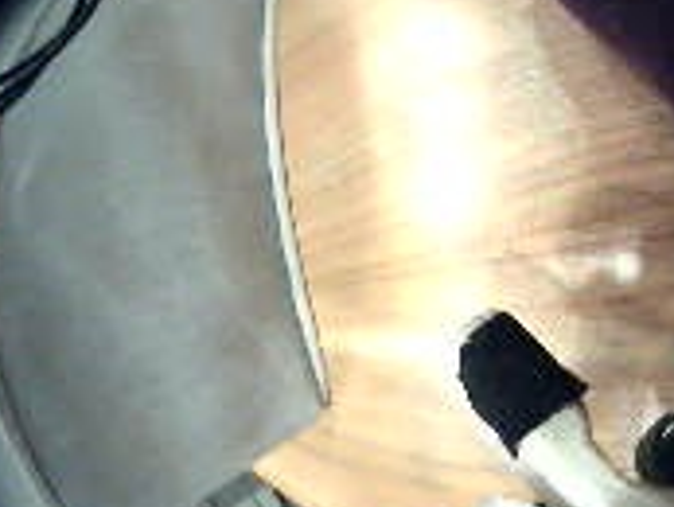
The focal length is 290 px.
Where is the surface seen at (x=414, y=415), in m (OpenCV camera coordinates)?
(0.033, 0.076, 0.122)

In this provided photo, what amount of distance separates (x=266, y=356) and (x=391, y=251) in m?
0.08

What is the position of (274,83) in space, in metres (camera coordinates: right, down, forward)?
(-0.041, -0.098, 0.168)

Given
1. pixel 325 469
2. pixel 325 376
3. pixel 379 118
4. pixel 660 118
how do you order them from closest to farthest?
pixel 660 118, pixel 379 118, pixel 325 376, pixel 325 469

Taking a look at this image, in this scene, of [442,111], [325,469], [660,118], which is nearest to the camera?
[660,118]

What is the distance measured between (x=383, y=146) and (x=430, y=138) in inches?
0.84

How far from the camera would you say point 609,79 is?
0.180ft

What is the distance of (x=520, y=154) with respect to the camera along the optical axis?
0.257ft

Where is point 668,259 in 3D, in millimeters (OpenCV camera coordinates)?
(87, -3, 47)

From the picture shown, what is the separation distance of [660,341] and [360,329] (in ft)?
0.41

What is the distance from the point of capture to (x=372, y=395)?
14.2 centimetres

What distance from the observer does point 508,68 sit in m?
0.08

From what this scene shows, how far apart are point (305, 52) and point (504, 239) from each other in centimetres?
14.2

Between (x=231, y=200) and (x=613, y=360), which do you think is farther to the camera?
(x=231, y=200)

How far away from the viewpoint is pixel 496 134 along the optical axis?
8.3cm

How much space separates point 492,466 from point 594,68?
15.6cm

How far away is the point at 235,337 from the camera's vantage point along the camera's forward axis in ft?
0.45

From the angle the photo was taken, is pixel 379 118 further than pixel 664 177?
Yes

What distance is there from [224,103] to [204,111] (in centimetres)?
1.2

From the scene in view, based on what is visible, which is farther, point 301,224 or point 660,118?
point 301,224

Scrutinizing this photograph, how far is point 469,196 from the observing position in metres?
0.09

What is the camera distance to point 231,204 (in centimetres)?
14.8

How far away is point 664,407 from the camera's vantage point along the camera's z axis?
0.146 feet
